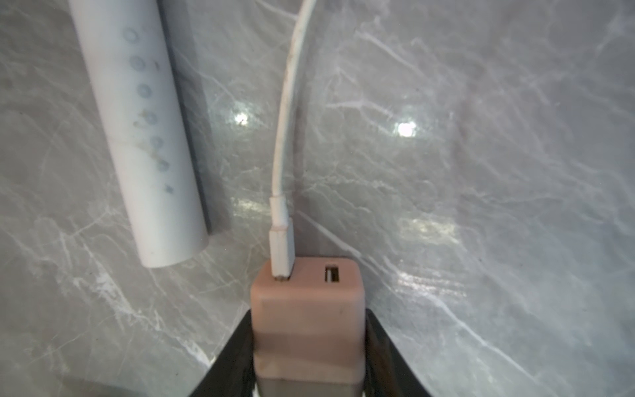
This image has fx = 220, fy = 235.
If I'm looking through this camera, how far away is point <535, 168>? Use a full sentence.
The image puts point <535, 168> at a depth of 8.1 cm.

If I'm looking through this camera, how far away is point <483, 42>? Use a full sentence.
The image puts point <483, 42> at a depth of 7.5 cm.

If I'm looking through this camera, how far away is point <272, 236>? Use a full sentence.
The image puts point <272, 236> at a depth of 7.8 cm.

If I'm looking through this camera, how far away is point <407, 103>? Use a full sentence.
The image puts point <407, 103> at a depth of 8.2 cm.

